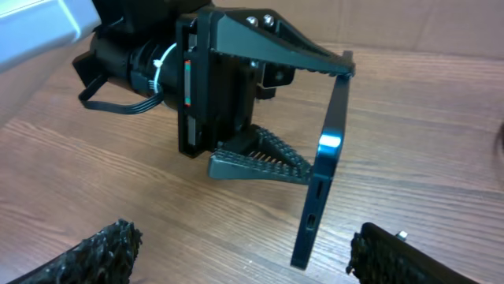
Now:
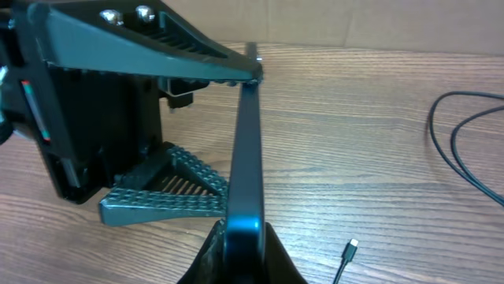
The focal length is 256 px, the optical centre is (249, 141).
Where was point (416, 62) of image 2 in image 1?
[496, 70]
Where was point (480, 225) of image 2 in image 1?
out of view
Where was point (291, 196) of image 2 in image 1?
[346, 185]
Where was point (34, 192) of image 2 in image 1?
[128, 152]
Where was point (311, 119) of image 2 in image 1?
[373, 117]
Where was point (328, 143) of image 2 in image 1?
[388, 142]
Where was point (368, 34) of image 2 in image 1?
[444, 39]
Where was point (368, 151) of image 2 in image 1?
[428, 153]
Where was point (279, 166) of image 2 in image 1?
hidden
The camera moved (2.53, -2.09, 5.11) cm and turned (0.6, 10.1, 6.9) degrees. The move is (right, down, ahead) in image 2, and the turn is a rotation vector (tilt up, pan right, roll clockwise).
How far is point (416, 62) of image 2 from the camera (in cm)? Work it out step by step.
Match in image 1: (496, 70)
Lens distortion: small
Corrected for the turn = (496, 70) rotated by (-0.6, -10.1, -6.9) degrees = (412, 59)
Shift in x = 412 - 416 = -4 px, too small to triangulate
Depth by eye ~ 45.1 cm
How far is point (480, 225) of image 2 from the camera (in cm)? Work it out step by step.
Match in image 1: out of view, so can't triangulate
Depth by eye ~ 31.9 cm
